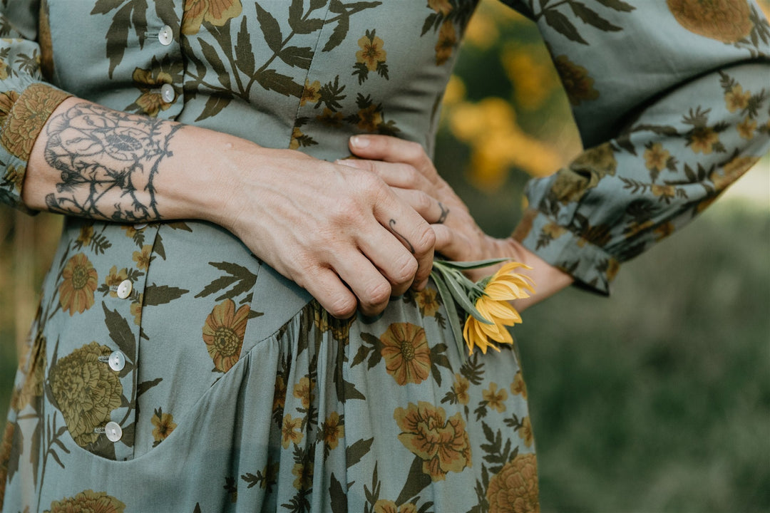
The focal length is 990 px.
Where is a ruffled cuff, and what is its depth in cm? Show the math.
Pixel: (567, 251)
Edge pixels: (520, 221), (612, 280)
Apparent span = √((612 − 520)² + (280 − 221)²) = 109 px
Actual span ≈ 7.2 cm
Distance = focal length × actual span / apparent span = 990 × 7.2 / 109 = 65.4 cm
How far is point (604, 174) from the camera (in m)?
0.63
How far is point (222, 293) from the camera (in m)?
0.53
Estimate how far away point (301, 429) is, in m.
0.53
